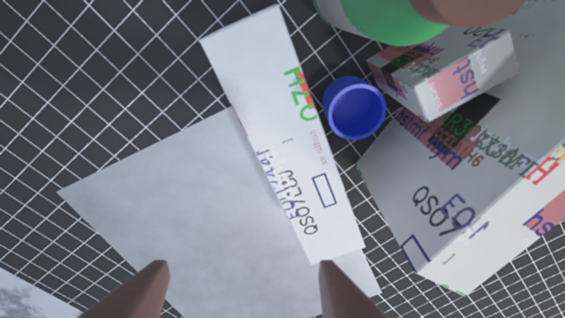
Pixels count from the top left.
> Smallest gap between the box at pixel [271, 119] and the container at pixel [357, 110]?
0.006 m
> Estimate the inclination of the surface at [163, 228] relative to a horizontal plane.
0 degrees
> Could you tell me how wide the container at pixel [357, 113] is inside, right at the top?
0.033 m
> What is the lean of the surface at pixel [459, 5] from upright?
90 degrees
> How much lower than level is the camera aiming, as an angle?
62 degrees
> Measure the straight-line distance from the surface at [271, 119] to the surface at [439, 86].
0.084 m
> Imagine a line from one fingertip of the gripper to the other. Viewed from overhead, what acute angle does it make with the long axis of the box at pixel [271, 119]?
67 degrees
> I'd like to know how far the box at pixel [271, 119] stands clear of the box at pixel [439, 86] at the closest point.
0.045 m
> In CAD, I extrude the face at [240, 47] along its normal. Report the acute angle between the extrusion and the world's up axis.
0 degrees
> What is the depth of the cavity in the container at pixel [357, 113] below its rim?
0.022 m
